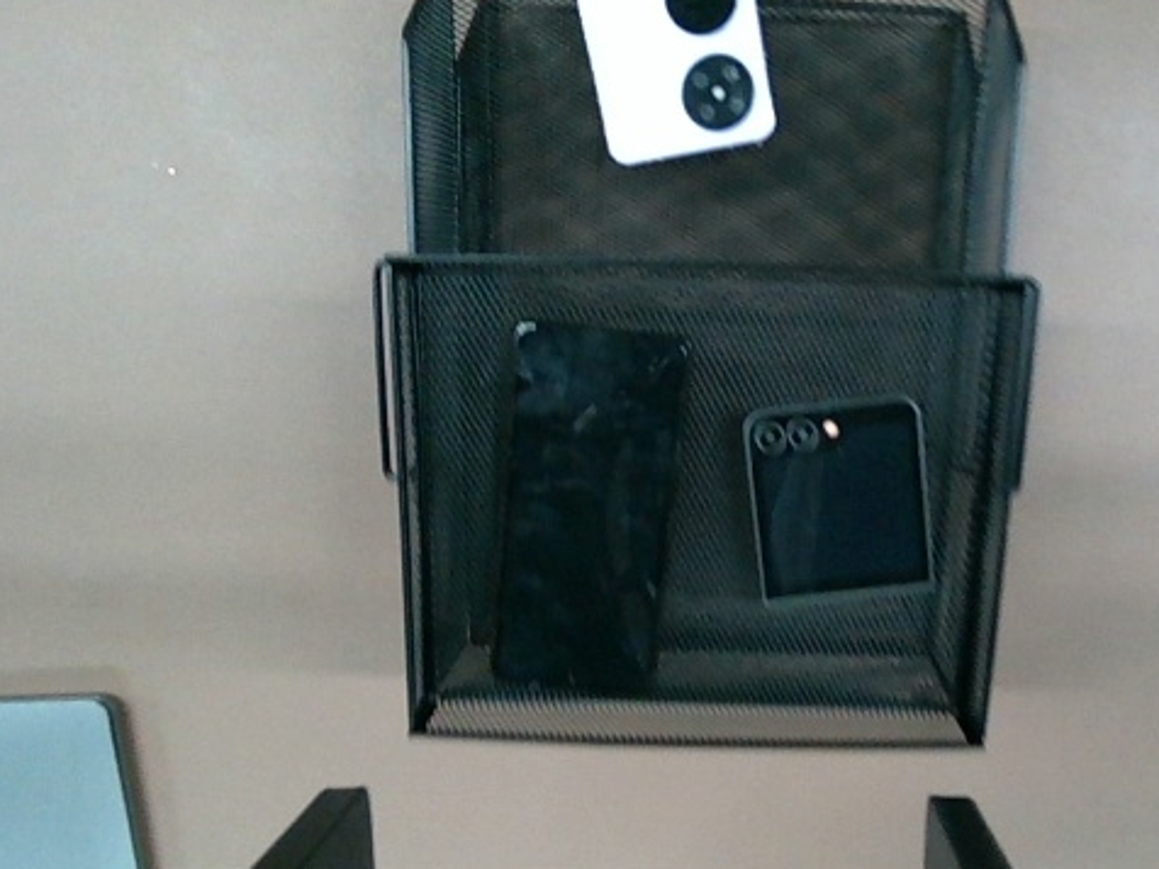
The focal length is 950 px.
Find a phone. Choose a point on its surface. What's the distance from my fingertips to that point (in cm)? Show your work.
Where the fingertips would meet: at (657, 818), depth ≈ 16.4 cm
Phone: at (597, 393), depth ≈ 38.1 cm
Forward = object depth - fingertip depth = 38.1 - 16.4 = 21.7 cm
Right of the fingertips ≈ -3.8 cm
Down from the fingertips ≈ -9.3 cm
Straight-line distance = √(forward² + right² + down²) = √(21.7² + (-3.8)² + (-9.3)²) = 23.9 cm
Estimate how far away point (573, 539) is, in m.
0.394
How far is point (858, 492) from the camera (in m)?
0.387
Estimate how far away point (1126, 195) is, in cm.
50.8
